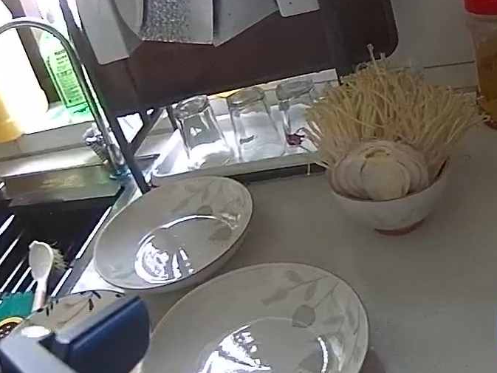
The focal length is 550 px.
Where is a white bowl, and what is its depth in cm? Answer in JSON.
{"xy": [391, 217], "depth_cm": 48.0}
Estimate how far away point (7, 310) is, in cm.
66.6
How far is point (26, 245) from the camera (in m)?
0.787
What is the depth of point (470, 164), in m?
0.589
